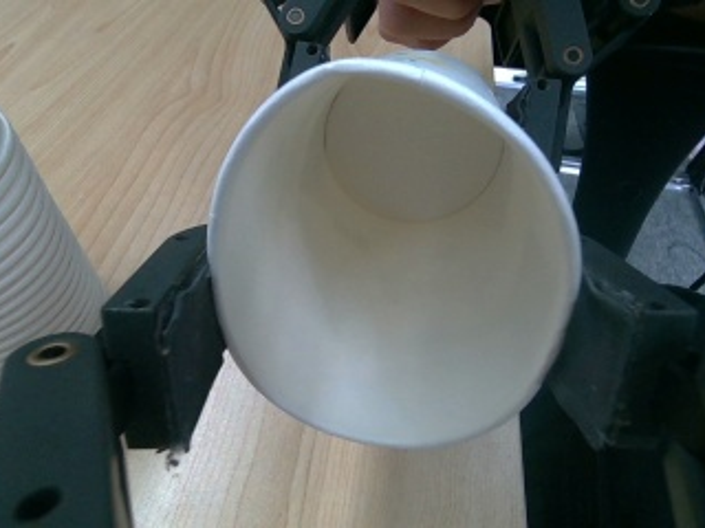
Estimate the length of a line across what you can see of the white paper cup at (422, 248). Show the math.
Physical size ≈ 6.4 cm
Edge pixels: (211, 272), (575, 232)
Apparent size = √((575 - 211)² + (272 - 232)²) = 366 px
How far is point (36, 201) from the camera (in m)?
0.165
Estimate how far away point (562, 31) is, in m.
0.130
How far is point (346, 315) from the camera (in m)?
0.115
